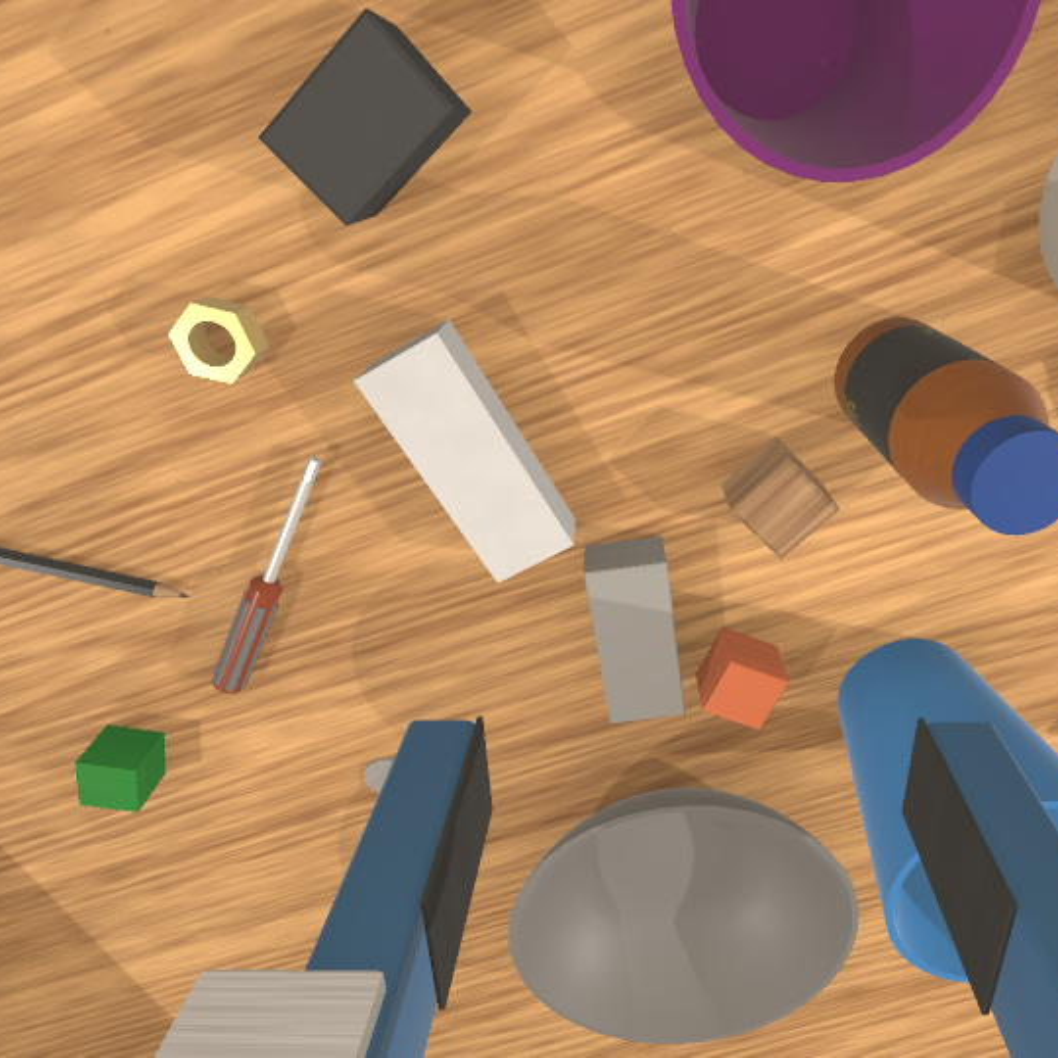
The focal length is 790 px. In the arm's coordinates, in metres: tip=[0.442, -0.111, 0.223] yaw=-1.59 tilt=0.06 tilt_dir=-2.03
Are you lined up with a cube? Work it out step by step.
Cube: pixel (778, 498)
Where the gripper would land: (648, 447)
Error right in the picture ≈ 0.047 m
Error up in the picture ≈ -0.010 m
Picture right, in the arm's axes = (cos(yaw), sin(yaw)) = (cos(-1.59), sin(-1.59)) = (-0.019, -1.000)
Picture up, in the arm's axes = (-sin(yaw), cos(yaw)) = (1.000, -0.019)
Move = error right × picture right + error up × picture up = 0.047 × (-0.019, -1.000) + (-0.010) × (1.000, -0.019) = (-0.011, -0.047) m
New position = tip + move = (0.442, -0.111) + (-0.011, -0.047) = (0.431, -0.158) m
Length of the move = √((-0.011)² + (-0.047)²) = 0.048 m
Lined up (within 0.02 m)? 0.048 ≥ 0.02, so no
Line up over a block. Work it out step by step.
Block: pixel (469, 451)
Where the gripper would land: (648, 447)
Error right in the picture ≈ -0.067 m
Error up in the picture ≈ 0.008 m
Picture right, in the arm's axes = (cos(yaw), sin(yaw)) = (cos(-1.59), sin(-1.59)) = (-0.019, -1.000)
Picture up, in the arm's axes = (-sin(yaw), cos(yaw)) = (1.000, -0.019)
Move = error right × picture right + error up × picture up = -0.067 × (-0.019, -1.000) + 0.008 × (1.000, -0.019) = (0.009, 0.067) m
New position = tip + move = (0.442, -0.111) + (0.009, 0.067) = (0.451, -0.044) m
Length of the move = √(0.009² + 0.067²) = 0.068 m
Lined up to begin with (within 0.02 m)? 0.068 ≥ 0.02, so no
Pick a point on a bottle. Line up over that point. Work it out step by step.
Bottle: pixel (959, 426)
Where the gripper would land: (648, 447)
Error right in the picture ≈ 0.082 m
Error up in the picture ≈ 0.038 m
Picture right, in the arm's axes = (cos(yaw), sin(yaw)) = (cos(-1.59), sin(-1.59)) = (-0.019, -1.000)
Picture up, in the arm's axes = (-sin(yaw), cos(yaw)) = (1.000, -0.019)
Move = error right × picture right + error up × picture up = 0.082 × (-0.019, -1.000) + 0.038 × (1.000, -0.019) = (0.036, -0.083) m
New position = tip + move = (0.442, -0.111) + (0.036, -0.083) = (0.478, -0.194) m
Length of the move = √(0.036² + (-0.083)²) = 0.090 m
Lined up to begin with (within 0.02 m)? 0.090 ≥ 0.02, so no
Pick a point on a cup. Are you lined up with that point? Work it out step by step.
Cup: pixel (880, 770)
Where the gripper would land: (648, 447)
Error right in the picture ≈ 0.086 m
Error up in the picture ≈ -0.108 m
Picture right, in the arm's axes = (cos(yaw), sin(yaw)) = (cos(-1.59), sin(-1.59)) = (-0.019, -1.000)
Picture up, in the arm's axes = (-sin(yaw), cos(yaw)) = (1.000, -0.019)
Move = error right × picture right + error up × picture up = 0.086 × (-0.019, -1.000) + (-0.108) × (1.000, -0.019) = (-0.110, -0.084) m
New position = tip + move = (0.442, -0.111) + (-0.110, -0.084) = (0.332, -0.195) m
Length of the move = √((-0.110)² + (-0.084)²) = 0.138 m
Lined up (within 0.02 m)? 0.138 ≥ 0.02, so no
